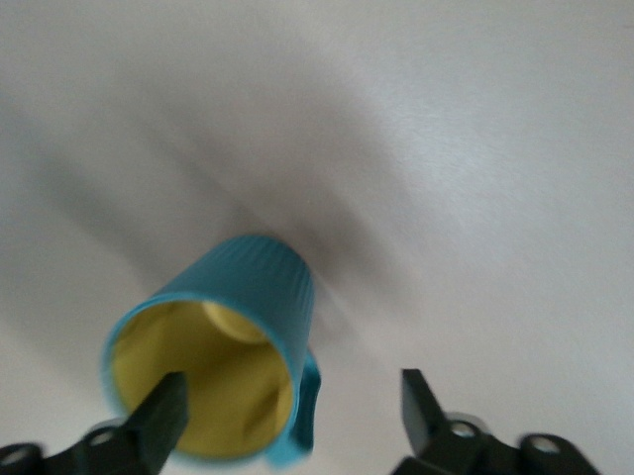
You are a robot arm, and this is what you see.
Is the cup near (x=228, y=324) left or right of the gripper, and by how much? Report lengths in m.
Left: 0.046 m
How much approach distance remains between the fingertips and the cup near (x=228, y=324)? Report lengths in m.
0.078 m
